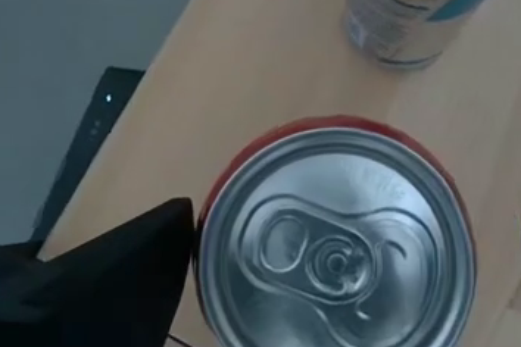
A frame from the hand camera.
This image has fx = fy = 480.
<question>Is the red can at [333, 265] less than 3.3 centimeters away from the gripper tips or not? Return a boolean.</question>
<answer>True</answer>
